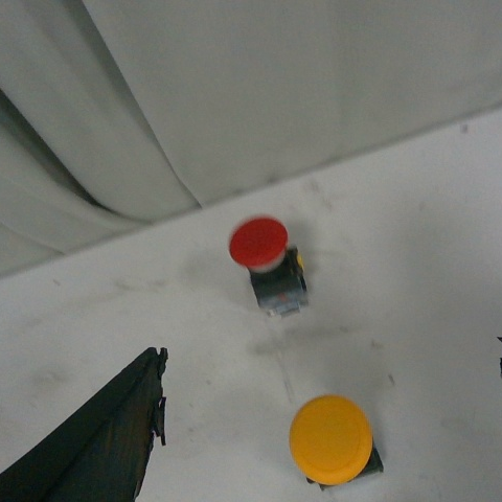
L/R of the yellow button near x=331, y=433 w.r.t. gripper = Right
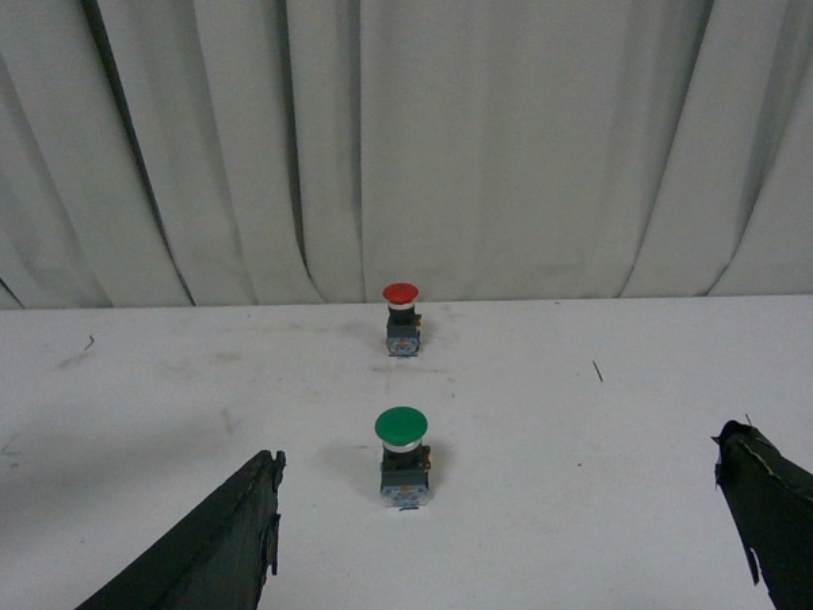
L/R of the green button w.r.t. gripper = Left
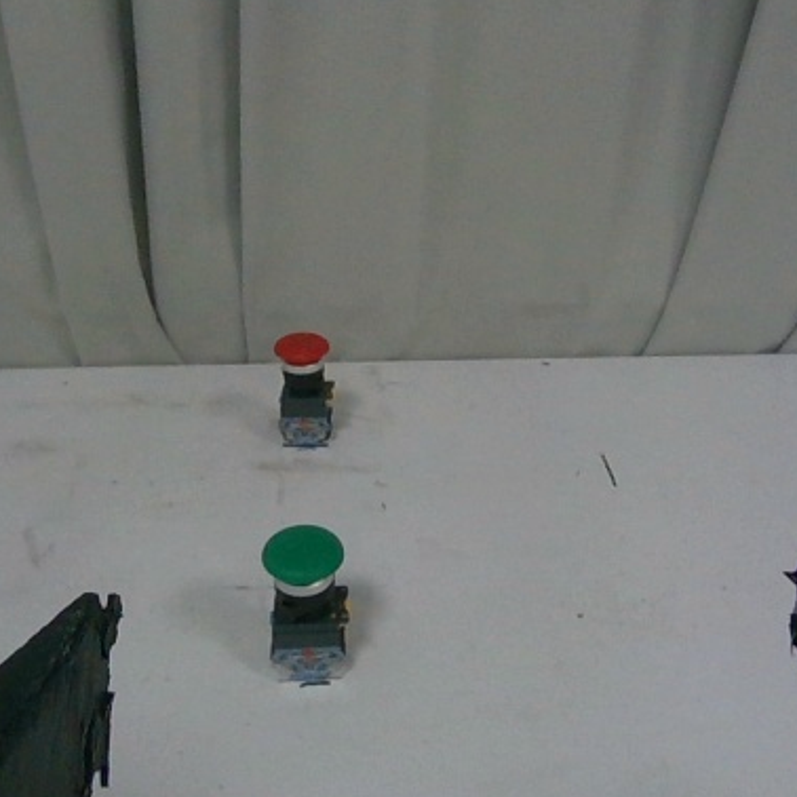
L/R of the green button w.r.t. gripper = Left
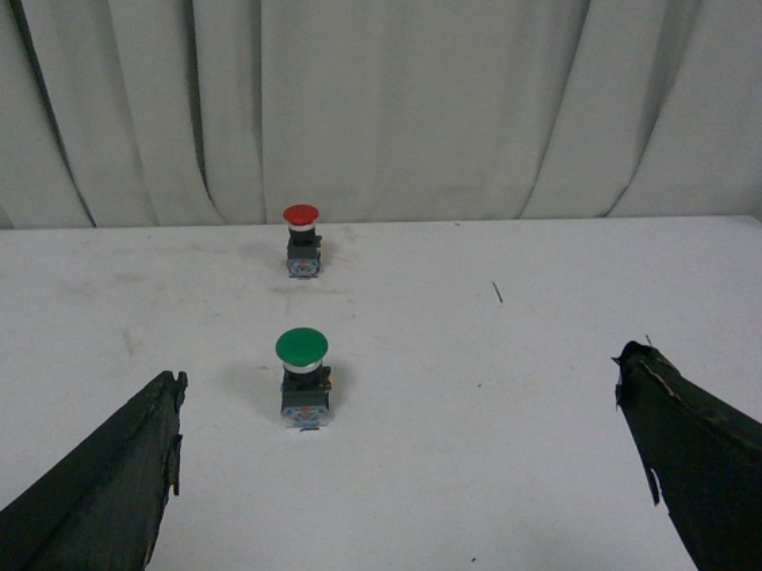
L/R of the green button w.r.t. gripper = Left
